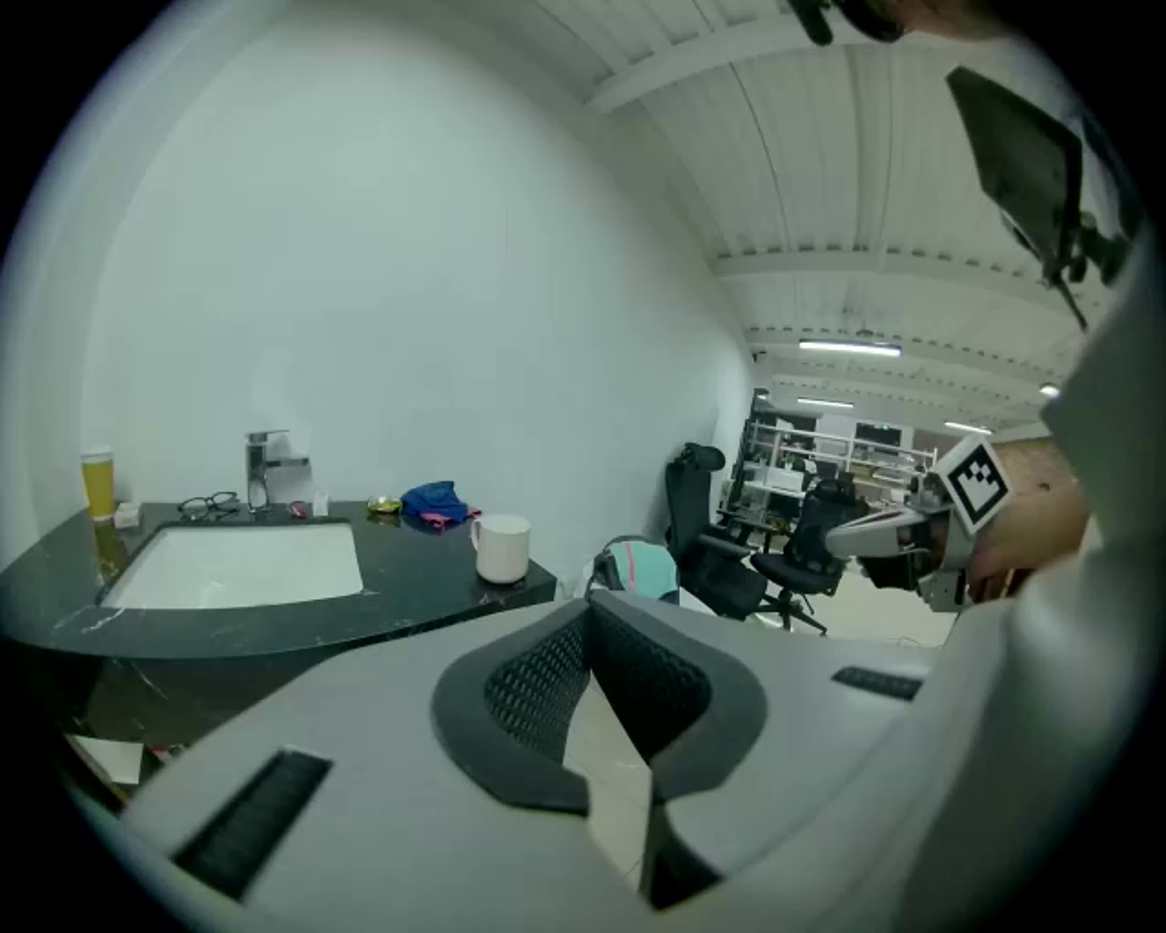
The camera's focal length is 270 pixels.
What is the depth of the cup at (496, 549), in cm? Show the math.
Actual span ≈ 7.9 cm
Edge pixels: (476, 549), (529, 549)
Span in the image = 529 - 476 = 53 px
Distance from the camera = focal length · actual span / span in the image = 270 · 7.9 / 53 = 40.2 cm
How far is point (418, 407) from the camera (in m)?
0.650
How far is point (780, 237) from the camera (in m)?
1.511
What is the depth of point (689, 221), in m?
1.624
